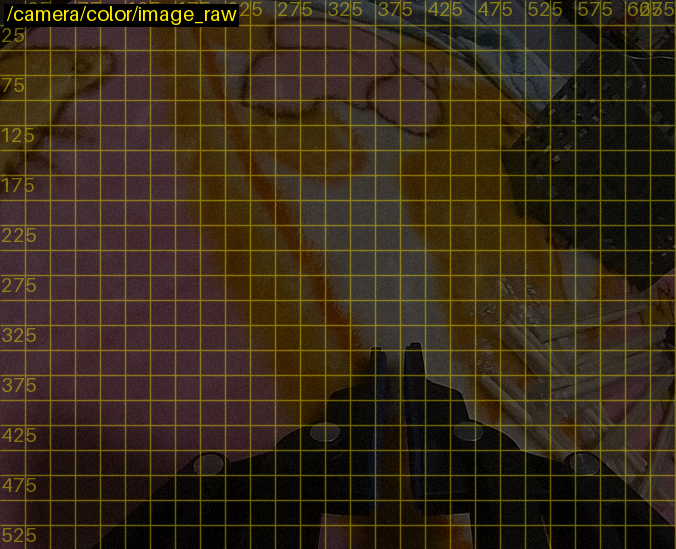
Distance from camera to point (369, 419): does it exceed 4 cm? yes
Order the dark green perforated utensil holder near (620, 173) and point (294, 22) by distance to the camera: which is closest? the dark green perforated utensil holder near (620, 173)
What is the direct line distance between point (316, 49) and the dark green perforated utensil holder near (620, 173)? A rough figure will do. 21 cm
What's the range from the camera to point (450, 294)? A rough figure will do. 16 cm
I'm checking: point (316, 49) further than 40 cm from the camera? no
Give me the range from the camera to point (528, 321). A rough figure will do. 16 cm
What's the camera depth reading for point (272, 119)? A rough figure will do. 17 cm
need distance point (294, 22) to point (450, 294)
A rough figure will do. 23 cm
